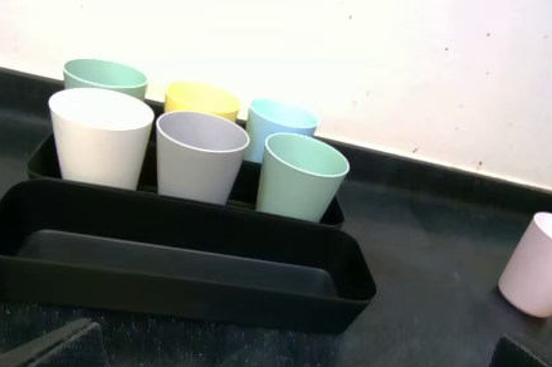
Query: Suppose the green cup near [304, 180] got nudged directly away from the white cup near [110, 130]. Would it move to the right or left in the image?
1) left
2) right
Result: 2
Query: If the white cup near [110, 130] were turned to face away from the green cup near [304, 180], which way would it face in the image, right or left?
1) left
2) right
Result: 1
